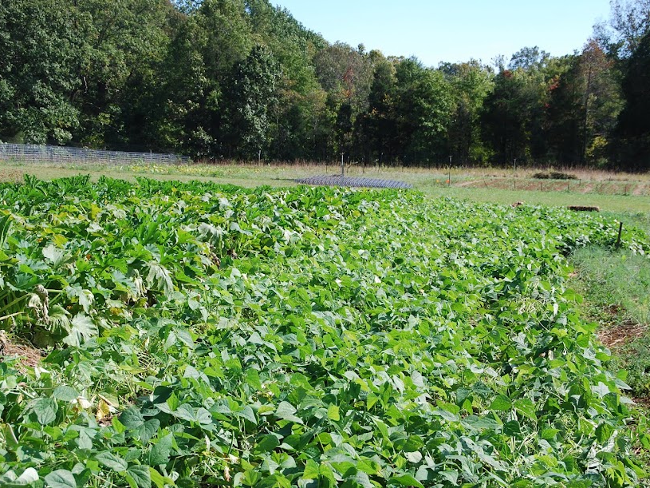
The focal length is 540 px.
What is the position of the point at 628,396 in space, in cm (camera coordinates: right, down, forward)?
(254, 127, 444)

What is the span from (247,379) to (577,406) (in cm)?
209

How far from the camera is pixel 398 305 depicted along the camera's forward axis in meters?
4.87

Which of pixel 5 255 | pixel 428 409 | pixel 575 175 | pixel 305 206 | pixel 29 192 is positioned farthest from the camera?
pixel 575 175

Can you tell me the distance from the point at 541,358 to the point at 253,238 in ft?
12.8

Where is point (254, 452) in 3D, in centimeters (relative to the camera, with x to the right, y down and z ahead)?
(-33, 97, 252)

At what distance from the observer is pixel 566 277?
7.65 meters

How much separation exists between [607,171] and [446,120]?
15.1 metres

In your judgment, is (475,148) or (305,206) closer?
(305,206)

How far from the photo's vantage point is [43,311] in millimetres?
3742

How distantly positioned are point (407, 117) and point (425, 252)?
46409mm

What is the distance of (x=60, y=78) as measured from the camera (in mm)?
42776

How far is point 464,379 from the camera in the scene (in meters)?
3.69

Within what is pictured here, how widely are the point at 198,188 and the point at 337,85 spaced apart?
5397 cm

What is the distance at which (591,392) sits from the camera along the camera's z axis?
339cm

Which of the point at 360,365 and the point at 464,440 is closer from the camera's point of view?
the point at 464,440

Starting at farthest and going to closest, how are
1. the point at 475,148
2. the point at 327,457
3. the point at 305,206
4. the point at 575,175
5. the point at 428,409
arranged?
the point at 475,148, the point at 575,175, the point at 305,206, the point at 428,409, the point at 327,457

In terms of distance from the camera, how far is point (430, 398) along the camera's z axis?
3401 mm

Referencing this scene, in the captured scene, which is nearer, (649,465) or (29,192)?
(649,465)

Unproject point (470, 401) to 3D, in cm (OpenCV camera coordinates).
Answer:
(90, 97, 330)

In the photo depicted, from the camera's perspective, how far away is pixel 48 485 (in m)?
1.90

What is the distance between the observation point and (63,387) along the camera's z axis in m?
2.56

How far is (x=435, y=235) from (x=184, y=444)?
751cm
